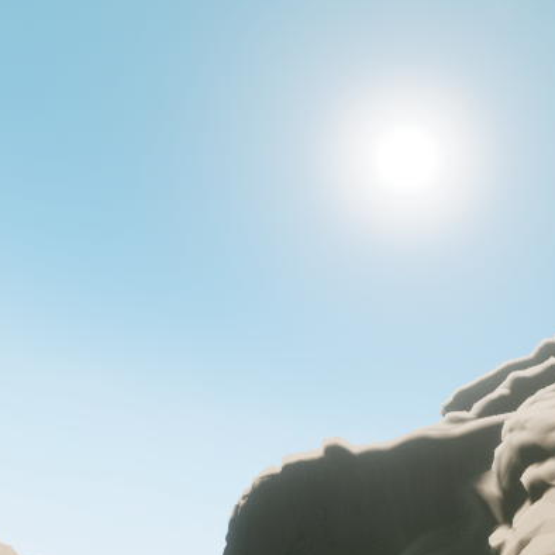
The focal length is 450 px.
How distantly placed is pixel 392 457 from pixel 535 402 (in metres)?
10.3

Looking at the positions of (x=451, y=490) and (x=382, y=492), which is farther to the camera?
(x=382, y=492)

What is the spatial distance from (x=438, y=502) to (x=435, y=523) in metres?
1.62

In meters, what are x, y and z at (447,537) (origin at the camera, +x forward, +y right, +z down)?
(28.25, 9.30, 14.41)

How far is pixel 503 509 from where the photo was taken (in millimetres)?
25519

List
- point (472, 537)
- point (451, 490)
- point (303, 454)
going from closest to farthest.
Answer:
point (472, 537) → point (451, 490) → point (303, 454)

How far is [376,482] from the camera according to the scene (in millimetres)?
35858

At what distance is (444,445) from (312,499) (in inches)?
452

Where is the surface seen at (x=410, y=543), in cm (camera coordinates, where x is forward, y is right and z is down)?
(3100, 798, 1627)

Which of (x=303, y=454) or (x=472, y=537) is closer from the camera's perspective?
(x=472, y=537)

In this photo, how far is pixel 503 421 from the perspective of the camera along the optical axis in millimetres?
33427

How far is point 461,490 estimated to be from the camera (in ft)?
102

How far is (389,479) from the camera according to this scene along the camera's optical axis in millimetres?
35219

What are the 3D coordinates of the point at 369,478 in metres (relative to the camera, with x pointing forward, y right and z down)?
(36.45, 6.56, 14.71)

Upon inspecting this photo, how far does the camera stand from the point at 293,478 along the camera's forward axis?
131 feet

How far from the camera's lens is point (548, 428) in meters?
26.6

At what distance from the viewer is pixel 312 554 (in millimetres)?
35603

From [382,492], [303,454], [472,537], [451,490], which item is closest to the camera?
[472,537]

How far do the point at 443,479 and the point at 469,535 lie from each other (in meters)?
4.67

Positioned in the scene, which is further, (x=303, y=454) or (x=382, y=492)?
(x=303, y=454)

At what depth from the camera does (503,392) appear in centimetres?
3733

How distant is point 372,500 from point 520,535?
16923mm

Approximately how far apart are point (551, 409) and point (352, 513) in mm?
15909
